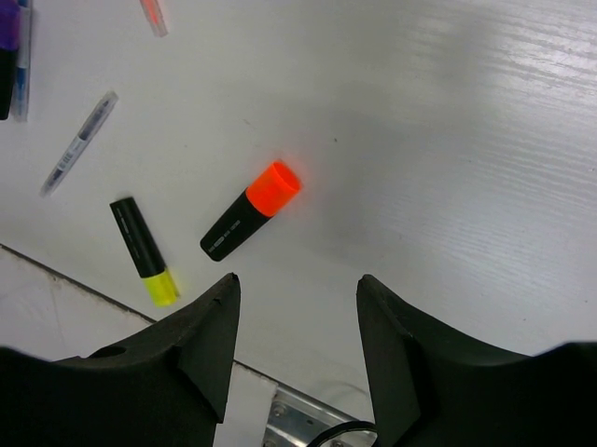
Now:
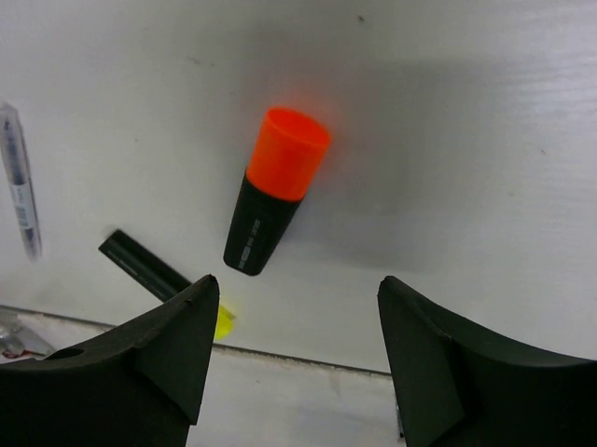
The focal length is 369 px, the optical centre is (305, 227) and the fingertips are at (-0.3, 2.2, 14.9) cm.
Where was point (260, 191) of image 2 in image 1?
[250, 203]
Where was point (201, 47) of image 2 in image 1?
[253, 117]
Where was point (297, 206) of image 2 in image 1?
[267, 220]
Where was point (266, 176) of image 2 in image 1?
[257, 196]
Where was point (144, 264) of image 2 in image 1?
[137, 227]
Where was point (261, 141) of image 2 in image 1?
[263, 176]
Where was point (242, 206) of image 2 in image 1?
[233, 209]
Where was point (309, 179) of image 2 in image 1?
[281, 206]
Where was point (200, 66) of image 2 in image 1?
[248, 126]
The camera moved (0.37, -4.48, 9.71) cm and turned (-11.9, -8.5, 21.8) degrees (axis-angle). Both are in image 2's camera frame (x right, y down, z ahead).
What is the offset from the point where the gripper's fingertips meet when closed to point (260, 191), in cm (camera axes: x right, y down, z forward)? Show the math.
Same point in image 1: (250, 203)
Lens distortion: small
Without the rotation = (250, 203) rotated by (11.9, 8.5, -21.8) degrees = (284, 139)
Disparity in y = 139 - 191 = -52 px
Pixels from centre = 139 - 227 = -88 px
Depth = (focal length × move down - pixels from centre × move ahead) / disparity = (369 × (-4.48) - (-88) × 9.71) / (-52) = (-1653.12 - (-854.48)) / (-52) = -798.64 / (-52) = 15.4 cm
Right of the camera = (x - centre x) × depth / focal length = (260 - 305) × 15.4 / 369 = -1.9 cm
Down from the camera = (y - centre y) × depth / focal length = (191 - 227) × 15.4 / 369 = -1.5 cm
Offset = (right, down, depth) - fingertips = (-1.9, -1.5, 15.4) - (-0.3, 2.2, 14.9) = (-1.6, -3.7, 0.5) cm
Would the fingertips close on that exact spot? no
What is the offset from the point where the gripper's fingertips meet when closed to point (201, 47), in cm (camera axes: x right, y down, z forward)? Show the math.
Same point in image 1: (253, 117)
Lens distortion: small
Without the rotation = (253, 117) rotated by (11.9, 8.5, -21.8) degrees = (251, 51)
Disparity in x = 251 - 201 = 50 px
Pixels from centre = 251 - 305 = -54 px
Depth = (focal length × move right - pixels from centre × move ahead) / disparity = (369 × 0.37 - (-54) × 9.71) / 50 = (136.53 - (-524.34)) / 50 = 660.87 / 50 = 13.2 cm
Right of the camera = (x - centre x) × depth / focal length = (201 - 305) × 13.2 / 369 = -3.7 cm
Down from the camera = (y - centre y) × depth / focal length = (47 - 227) × 13.2 / 369 = -6.4 cm
Offset = (right, down, depth) - fingertips = (-3.7, -6.4, 13.2) - (-0.3, 2.2, 14.9) = (-3.4, -8.6, -1.7) cm
Would the fingertips close on that exact spot? no
